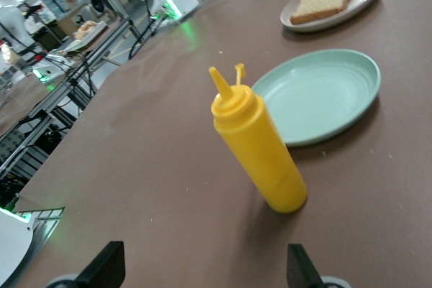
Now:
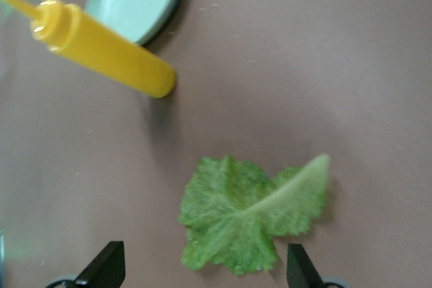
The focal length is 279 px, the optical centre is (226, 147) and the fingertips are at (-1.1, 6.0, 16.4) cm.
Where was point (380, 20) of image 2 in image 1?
out of view
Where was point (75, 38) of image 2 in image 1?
[244, 130]
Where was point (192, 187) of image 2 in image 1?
out of view
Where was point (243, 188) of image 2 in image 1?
out of view
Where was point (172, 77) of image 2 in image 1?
[301, 201]
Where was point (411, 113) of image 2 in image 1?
out of view
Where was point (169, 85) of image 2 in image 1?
[294, 207]
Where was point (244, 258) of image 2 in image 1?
out of view
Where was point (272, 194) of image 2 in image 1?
out of view
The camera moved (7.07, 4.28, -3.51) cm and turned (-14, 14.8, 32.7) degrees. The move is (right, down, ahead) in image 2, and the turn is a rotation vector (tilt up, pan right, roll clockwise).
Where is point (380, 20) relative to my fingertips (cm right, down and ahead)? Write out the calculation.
Same point in image 1: out of view, so can't triangulate
Depth ~ 24.1 cm
Right of the camera ~ 13.4 cm
Down from the camera ~ -11.2 cm
From the fingertips = (right, down, depth) - fingertips = (13.4, -11.2, 24.1) - (-1.1, 6.0, 16.4) = (14.5, -17.2, 7.7) cm
Between the fingers? no
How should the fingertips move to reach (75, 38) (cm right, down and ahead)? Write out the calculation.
Same point in image 1: (244, 130)
Lens distortion: small
Corrected for the turn = (244, 130) rotated by (14, -14.8, -32.7) degrees = (141, 75)
Disparity in x = 141 - 75 = 66 px
Pixels from centre = 141 - 226 = -85 px
Depth = (focal length * move right - pixels from centre * move ahead) / disparity = (279 * 7.07 - (-85) * (-3.51)) / 66 = (1972.53 - 298.35) / 66 = 1674.18 / 66 = 25.4 cm
Right of the camera ~ -14.0 cm
Down from the camera ~ -10.1 cm
From the fingertips = (right, down, depth) - fingertips = (-14.0, -10.1, 25.4) - (-1.1, 6.0, 16.4) = (-12.9, -16.1, 9.0) cm
Between the fingers? no
